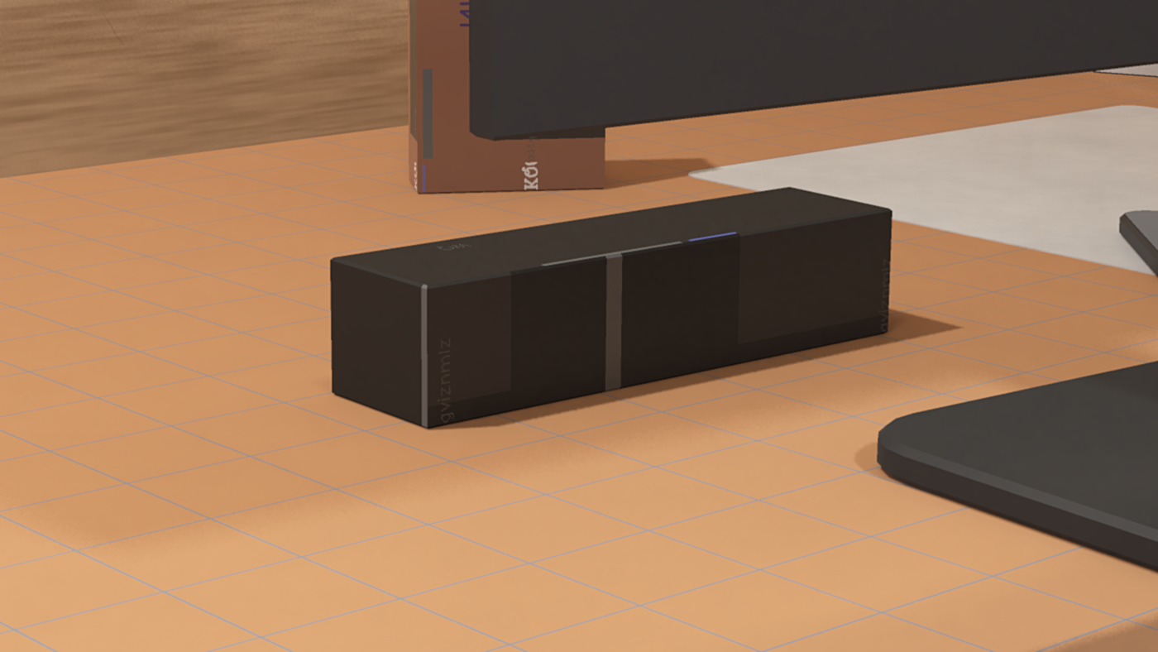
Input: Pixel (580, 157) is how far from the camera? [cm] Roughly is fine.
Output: 107 centimeters
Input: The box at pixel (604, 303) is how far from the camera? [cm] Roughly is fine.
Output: 76 centimeters
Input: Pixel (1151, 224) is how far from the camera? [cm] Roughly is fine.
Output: 97 centimeters
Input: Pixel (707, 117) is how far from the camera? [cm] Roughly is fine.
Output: 125 centimeters
